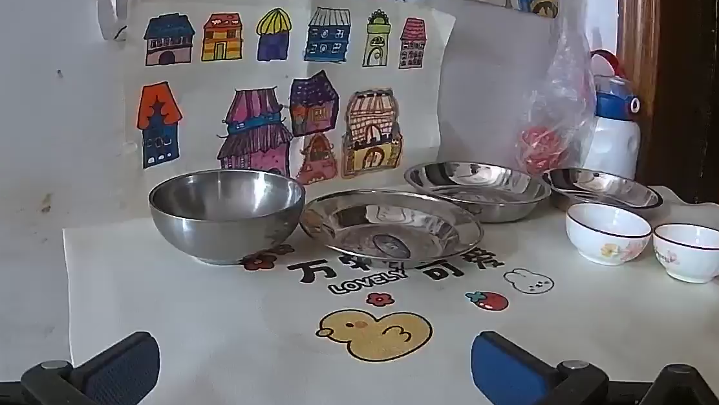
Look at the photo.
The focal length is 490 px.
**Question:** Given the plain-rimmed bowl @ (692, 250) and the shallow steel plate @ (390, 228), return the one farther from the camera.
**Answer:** shallow steel plate

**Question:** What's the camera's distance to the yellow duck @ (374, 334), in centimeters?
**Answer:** 29.5

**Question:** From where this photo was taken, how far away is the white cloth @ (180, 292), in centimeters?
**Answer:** 33.4

